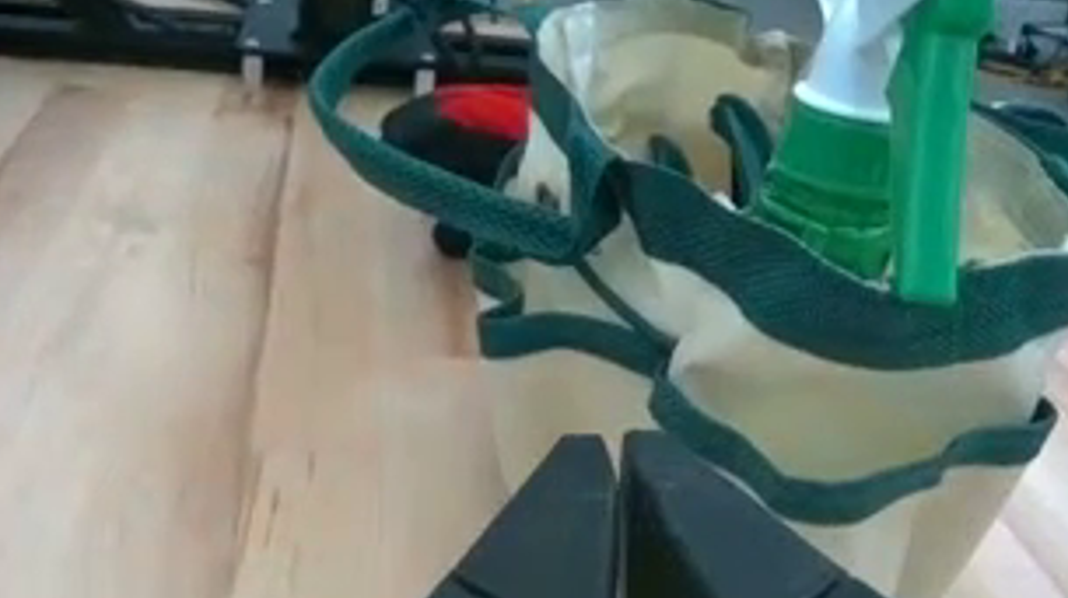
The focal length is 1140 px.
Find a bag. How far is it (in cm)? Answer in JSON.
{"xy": [670, 319], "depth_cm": 24.8}
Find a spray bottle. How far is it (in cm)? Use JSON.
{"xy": [863, 173], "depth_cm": 23.9}
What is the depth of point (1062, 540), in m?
0.39
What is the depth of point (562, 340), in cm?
27.6
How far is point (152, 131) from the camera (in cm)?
61.6
